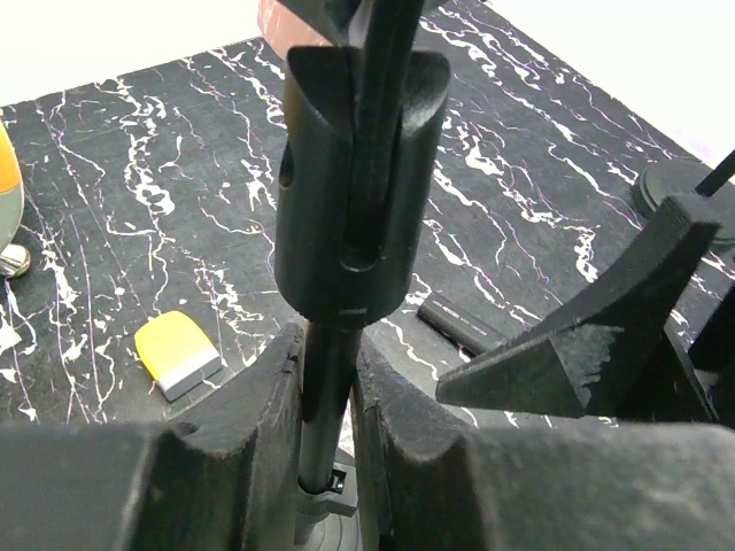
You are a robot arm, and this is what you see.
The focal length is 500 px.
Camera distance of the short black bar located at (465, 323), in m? 0.388
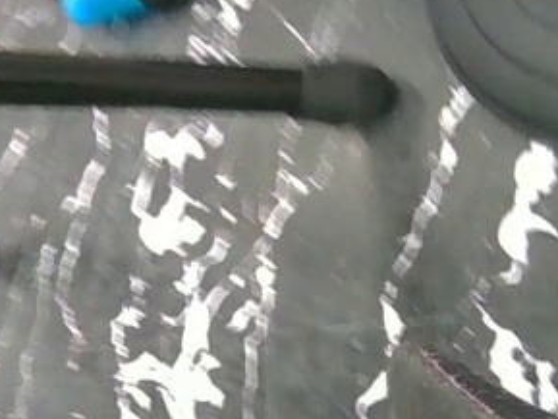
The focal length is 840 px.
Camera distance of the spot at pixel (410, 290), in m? 0.218
